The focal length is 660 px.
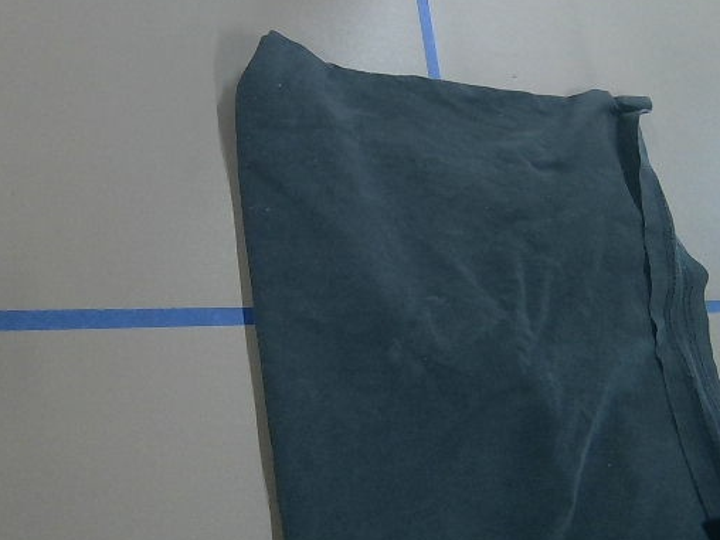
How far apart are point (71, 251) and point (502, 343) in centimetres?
24.9

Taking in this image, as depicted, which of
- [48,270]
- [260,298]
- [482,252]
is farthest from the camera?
[482,252]

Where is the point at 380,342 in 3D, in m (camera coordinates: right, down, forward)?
(0.012, 0.041, 0.377)

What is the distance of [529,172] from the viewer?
47.2 cm

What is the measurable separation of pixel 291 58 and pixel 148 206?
0.12 meters

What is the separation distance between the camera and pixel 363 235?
38.9 cm

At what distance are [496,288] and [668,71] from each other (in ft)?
1.07

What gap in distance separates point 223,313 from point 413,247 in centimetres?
12.1

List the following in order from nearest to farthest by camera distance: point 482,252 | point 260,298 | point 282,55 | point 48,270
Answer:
point 48,270, point 260,298, point 282,55, point 482,252

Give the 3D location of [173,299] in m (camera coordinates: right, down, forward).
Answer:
(-0.098, 0.016, 0.352)

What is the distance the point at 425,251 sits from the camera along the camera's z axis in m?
0.41

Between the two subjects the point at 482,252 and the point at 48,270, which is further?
the point at 482,252

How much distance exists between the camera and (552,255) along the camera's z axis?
1.481 feet

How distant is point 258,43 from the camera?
397 mm

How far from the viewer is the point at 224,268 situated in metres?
0.37

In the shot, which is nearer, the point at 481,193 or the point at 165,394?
the point at 165,394

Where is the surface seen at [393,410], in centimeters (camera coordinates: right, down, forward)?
(1.9, 7.9, 37.3)

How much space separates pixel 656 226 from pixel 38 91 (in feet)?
1.40

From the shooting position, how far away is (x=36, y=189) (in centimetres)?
34.0

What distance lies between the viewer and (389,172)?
41.6 cm

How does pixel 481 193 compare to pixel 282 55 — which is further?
pixel 481 193

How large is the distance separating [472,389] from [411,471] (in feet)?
0.20

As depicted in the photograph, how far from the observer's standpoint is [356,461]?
0.36 meters
